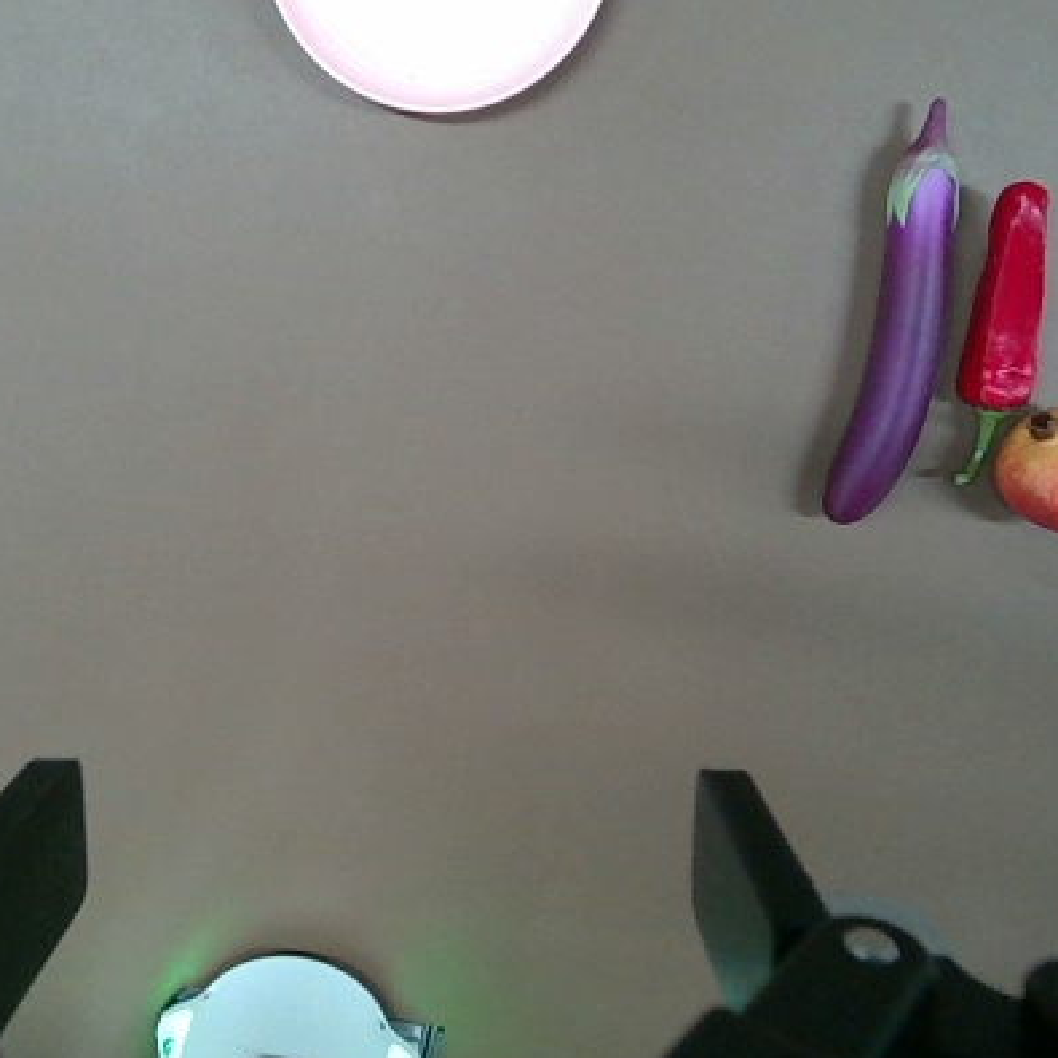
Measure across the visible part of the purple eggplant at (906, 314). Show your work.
Real span ≈ 22.5 cm
Opposite edges: (864, 514), (945, 131)
Span in pixels = √((945 - 864)² + (514 - 131)²) = 391 px
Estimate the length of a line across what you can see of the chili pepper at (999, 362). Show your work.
Real span ≈ 17.1 cm
Opposite edges: (979, 468), (1035, 184)
Span in pixels = √((1035 - 979)² + (468 - 184)²) = 289 px
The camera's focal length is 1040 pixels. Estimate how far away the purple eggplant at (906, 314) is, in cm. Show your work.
Distance from the camera = focal length × real span / span in pixels = 1040 × 22.5 / 391 = 59.8 cm
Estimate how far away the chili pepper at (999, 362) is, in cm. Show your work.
Distance from the camera = focal length × real span / span in pixels = 1040 × 17.1 / 289 = 61.5 cm
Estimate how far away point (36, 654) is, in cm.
68.4
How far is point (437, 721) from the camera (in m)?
0.688
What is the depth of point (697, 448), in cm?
65.0
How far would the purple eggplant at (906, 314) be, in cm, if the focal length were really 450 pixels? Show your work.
Distance from the camera = focal length × real span / span in pixels = 450 × 22.5 / 391 = 25.9 cm
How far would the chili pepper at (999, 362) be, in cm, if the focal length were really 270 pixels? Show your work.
Distance from the camera = focal length × real span / span in pixels = 270 × 17.1 / 289 = 16.0 cm
